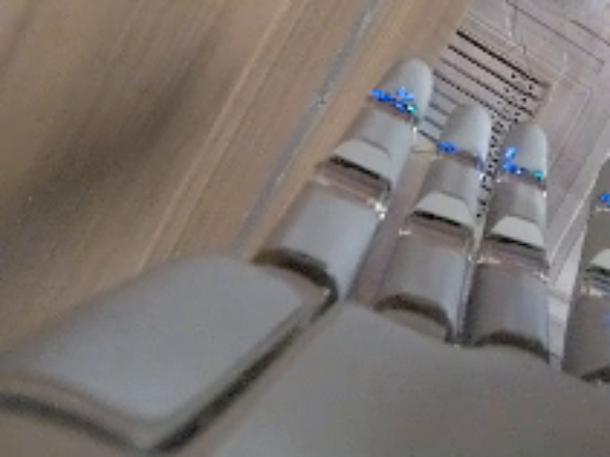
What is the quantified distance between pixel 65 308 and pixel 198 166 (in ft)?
0.199

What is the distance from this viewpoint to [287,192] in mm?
397

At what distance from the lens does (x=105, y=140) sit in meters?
0.210

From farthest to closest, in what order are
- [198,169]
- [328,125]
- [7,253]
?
1. [328,125]
2. [198,169]
3. [7,253]

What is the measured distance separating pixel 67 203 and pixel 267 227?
0.623 ft

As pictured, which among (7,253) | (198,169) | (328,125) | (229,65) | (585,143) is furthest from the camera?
(585,143)

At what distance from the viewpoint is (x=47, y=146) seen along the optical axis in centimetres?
19.1

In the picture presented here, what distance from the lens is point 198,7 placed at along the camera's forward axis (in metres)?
0.206

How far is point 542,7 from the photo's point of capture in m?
0.549

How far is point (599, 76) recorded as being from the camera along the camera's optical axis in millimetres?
542

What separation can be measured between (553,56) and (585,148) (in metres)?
0.086

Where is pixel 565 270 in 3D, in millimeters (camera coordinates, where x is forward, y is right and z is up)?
(585, 245, -39)

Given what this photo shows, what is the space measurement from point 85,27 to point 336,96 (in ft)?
0.678

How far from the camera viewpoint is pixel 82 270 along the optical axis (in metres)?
0.247

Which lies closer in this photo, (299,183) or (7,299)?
(7,299)

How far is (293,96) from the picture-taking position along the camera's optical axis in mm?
313

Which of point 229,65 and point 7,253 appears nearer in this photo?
point 7,253

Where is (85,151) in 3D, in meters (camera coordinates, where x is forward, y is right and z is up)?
(0.206, -0.054, 0.020)

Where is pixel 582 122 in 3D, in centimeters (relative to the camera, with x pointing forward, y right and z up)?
(55.5, 25.1, 9.1)

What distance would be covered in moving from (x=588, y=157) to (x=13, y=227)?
19.22 inches

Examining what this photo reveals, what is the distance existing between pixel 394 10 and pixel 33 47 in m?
0.238

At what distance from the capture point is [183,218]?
0.291 m

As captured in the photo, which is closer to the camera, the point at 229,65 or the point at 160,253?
the point at 229,65
